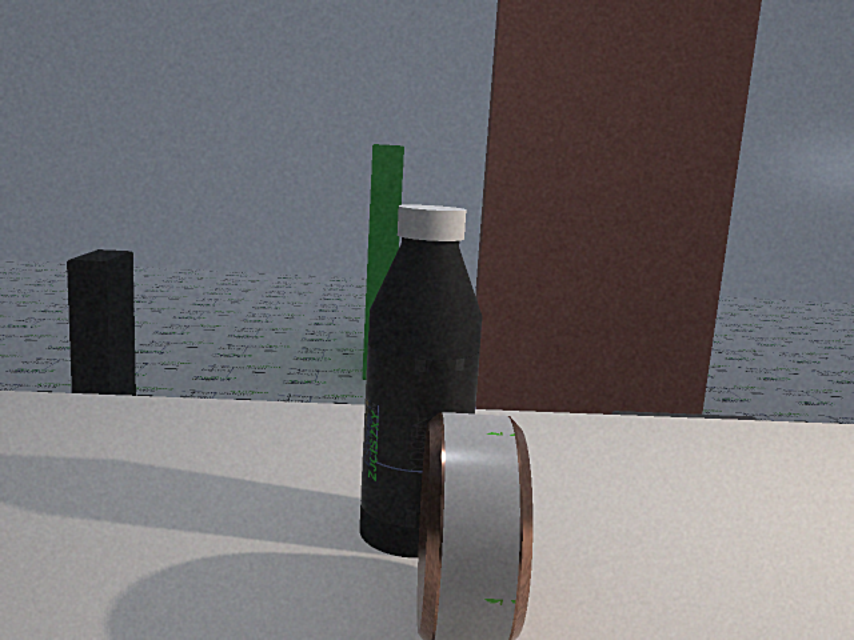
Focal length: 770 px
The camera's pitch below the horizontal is 12°.
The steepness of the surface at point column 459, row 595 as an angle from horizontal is 87°.
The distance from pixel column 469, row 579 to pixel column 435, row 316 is 0.12 m.
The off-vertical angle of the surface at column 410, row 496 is 0°.
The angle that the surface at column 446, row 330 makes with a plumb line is 2°.
